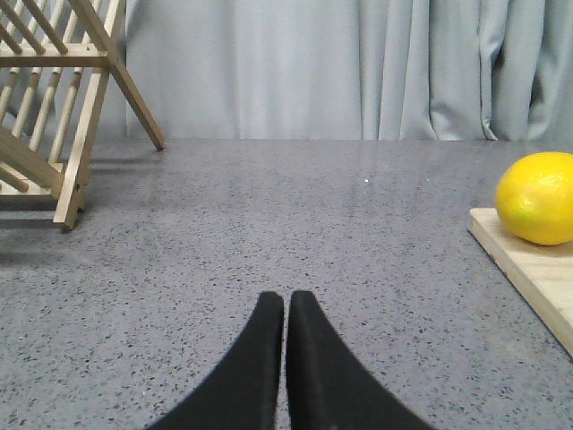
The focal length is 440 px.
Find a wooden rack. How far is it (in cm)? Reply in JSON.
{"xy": [34, 175], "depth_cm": 35.6}
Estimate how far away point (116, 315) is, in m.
0.278
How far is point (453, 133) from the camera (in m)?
0.701
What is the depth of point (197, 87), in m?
0.680
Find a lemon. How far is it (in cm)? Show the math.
Position in the image: (534, 193)
Opposite edges: (534, 153), (534, 242)
Size in pixels = 242 − 153 = 89 px
Actual size ≈ 6.5 cm
Depth = focal length × actual size ÷ size in pixels = 440 × 6.5 ÷ 89 = 32.1 cm
